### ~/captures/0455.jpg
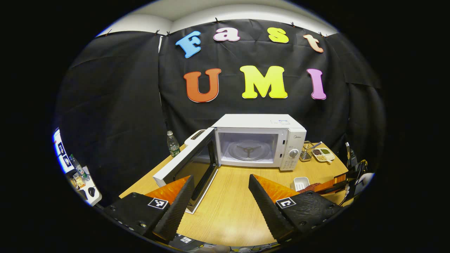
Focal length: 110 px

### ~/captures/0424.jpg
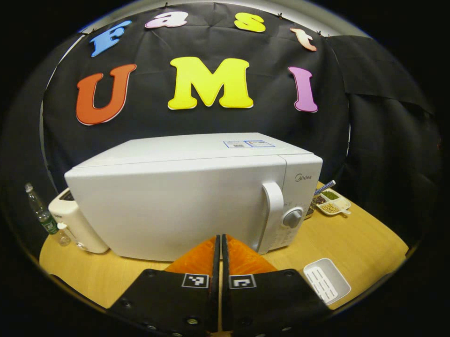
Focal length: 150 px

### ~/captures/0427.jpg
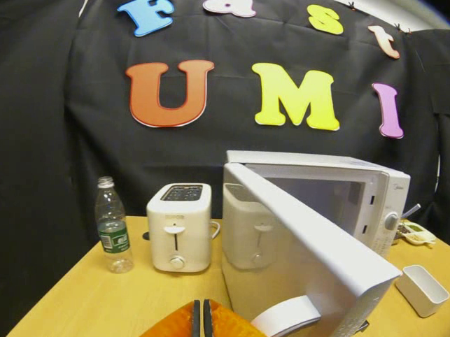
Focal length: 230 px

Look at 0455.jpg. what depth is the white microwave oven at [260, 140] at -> 70 centimeters
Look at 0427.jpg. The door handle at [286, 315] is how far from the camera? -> 10 centimeters
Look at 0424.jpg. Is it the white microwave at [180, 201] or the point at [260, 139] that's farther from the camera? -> the point at [260, 139]
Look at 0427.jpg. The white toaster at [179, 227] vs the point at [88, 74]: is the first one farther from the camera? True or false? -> false
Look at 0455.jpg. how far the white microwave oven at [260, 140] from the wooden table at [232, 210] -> 52 centimeters
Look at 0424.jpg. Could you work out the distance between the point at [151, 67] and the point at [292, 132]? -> 75 centimeters
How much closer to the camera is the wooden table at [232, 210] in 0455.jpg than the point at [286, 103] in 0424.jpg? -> 31 centimeters
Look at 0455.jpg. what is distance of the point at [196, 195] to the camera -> 33 centimeters
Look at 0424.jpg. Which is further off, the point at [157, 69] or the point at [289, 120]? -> the point at [289, 120]
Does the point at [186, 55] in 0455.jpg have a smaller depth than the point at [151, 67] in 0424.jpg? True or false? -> false
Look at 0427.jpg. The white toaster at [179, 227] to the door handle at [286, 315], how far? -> 33 centimeters
